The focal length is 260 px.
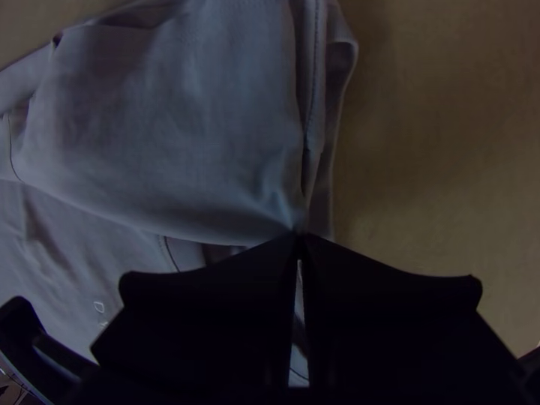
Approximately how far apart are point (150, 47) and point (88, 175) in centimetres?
7.3

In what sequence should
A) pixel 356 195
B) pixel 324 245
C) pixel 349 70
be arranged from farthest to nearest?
pixel 356 195, pixel 349 70, pixel 324 245

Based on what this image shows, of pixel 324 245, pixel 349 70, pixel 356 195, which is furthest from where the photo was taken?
pixel 356 195

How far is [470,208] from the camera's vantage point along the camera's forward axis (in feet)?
0.397

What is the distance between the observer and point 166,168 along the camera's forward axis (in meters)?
0.113

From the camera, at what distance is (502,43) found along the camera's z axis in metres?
0.094

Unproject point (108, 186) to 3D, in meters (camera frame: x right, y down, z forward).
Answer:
(-0.085, -0.006, 0.115)

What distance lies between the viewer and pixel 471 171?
0.116 meters

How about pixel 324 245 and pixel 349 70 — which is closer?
pixel 324 245

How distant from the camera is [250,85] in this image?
9.6 cm

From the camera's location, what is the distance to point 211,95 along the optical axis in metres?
0.102

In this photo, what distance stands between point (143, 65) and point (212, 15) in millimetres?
42

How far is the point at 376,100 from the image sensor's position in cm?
11.2

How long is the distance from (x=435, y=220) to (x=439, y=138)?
1.84 inches

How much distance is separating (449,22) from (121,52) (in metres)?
0.188

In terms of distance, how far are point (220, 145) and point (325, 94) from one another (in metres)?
0.052

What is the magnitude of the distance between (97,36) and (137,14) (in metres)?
0.027

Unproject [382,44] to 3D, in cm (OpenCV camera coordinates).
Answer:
(5.7, -8.0, 10.4)

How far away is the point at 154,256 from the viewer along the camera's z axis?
0.126 metres

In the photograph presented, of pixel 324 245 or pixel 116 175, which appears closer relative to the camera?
pixel 324 245

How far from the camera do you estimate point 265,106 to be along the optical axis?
0.321ft

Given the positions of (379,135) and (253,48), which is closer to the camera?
(253,48)

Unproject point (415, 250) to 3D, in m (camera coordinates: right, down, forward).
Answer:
(0.081, 0.029, 0.128)
